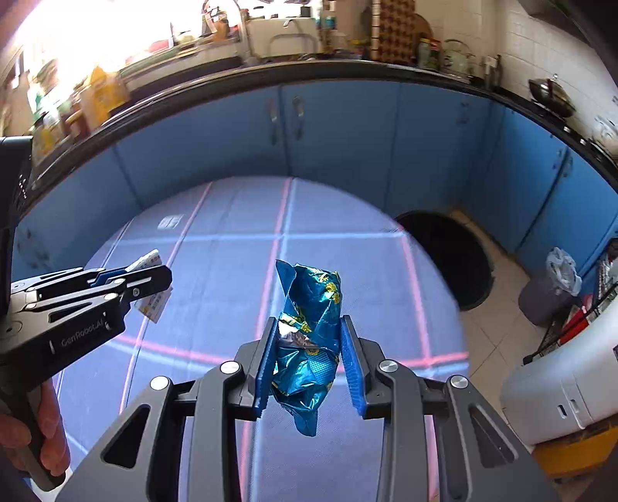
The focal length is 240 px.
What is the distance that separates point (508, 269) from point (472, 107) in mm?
852

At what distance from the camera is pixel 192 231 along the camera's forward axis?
32.0 cm

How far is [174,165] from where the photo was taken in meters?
0.423

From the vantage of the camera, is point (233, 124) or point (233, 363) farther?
point (233, 124)

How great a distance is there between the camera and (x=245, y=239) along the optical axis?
301mm

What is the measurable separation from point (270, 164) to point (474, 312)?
3.206 feet

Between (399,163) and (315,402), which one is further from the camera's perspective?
(399,163)

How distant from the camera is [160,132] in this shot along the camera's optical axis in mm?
356

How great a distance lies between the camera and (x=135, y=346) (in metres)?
0.208

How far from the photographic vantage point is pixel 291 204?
0.340 metres

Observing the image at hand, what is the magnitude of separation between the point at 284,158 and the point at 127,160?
1.233ft

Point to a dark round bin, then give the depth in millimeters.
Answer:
[444,258], 466 millimeters

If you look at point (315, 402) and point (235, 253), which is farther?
point (235, 253)

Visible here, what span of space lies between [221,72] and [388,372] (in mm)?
1030

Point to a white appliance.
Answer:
(560,386)

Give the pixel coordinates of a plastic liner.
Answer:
(564, 272)

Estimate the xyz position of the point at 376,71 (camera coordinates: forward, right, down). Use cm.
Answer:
(45.9, 17.7, -50.5)

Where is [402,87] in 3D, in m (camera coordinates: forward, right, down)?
(0.521, 0.276, -0.517)

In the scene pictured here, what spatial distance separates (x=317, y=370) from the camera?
10.1 cm

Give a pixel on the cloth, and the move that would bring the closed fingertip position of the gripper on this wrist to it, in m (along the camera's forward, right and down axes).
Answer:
(232, 239), offset (0.174, -0.103, -0.066)

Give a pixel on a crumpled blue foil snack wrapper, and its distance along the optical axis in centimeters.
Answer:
(311,294), 11.9 centimeters

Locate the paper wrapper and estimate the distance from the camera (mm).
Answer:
(153, 305), 147 mm

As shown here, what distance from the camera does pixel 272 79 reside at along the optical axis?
390 mm
